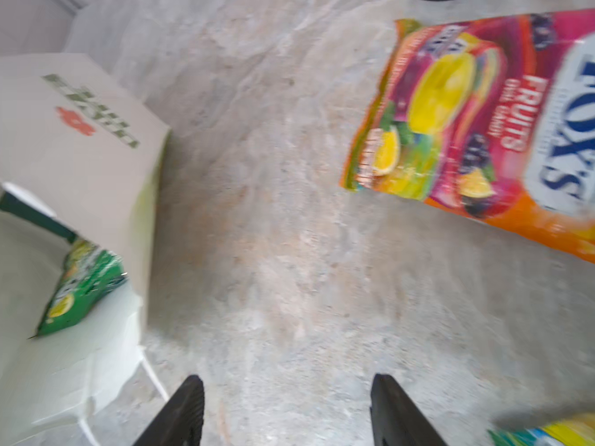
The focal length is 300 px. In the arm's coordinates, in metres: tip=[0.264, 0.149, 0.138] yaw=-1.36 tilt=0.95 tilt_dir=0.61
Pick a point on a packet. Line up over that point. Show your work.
Packet: pixel (538, 121)
Where the gripper would land: (374, 368)
Offset right in the picture ≈ 0.113 m
Offset up in the picture ≈ 0.121 m
Picture right, in the arm's axes = (cos(yaw), sin(yaw)) = (cos(-1.36), sin(-1.36)) = (0.209, -0.978)
Picture up, in the arm's axes = (-sin(yaw), cos(yaw)) = (0.978, 0.209)
Move = offset right × picture right + offset up × picture up = 0.113 × (0.209, -0.978) + 0.121 × (0.978, 0.209) = (0.142, -0.085) m
New position = tip + move = (0.264, 0.149) + (0.142, -0.085) = (0.406, 0.064) m
Length of the move = √(0.142² + (-0.085)²) = 0.165 m
Lined up to begin with (within 0.02 m)? 0.165 ≥ 0.02, so no
